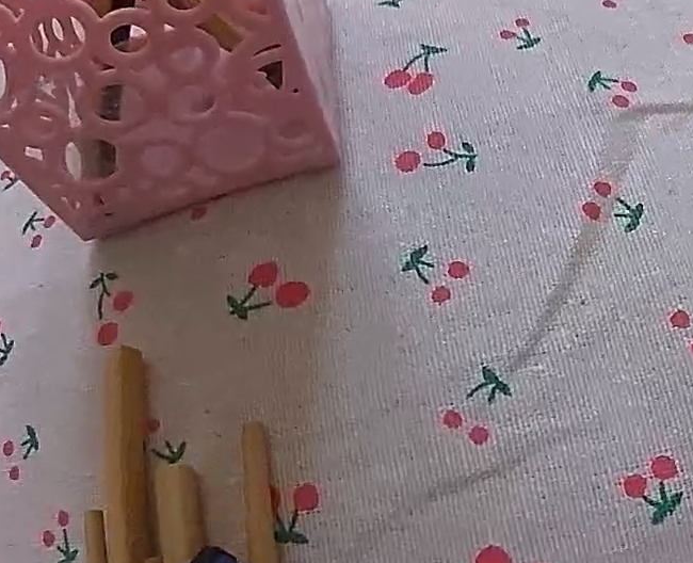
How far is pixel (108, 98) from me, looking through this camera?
roughly 12.1 centimeters
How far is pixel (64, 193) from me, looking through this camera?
roughly 14.1 centimeters
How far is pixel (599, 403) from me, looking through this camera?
roughly 11.1 centimeters
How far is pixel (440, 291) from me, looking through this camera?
roughly 12.9 centimeters
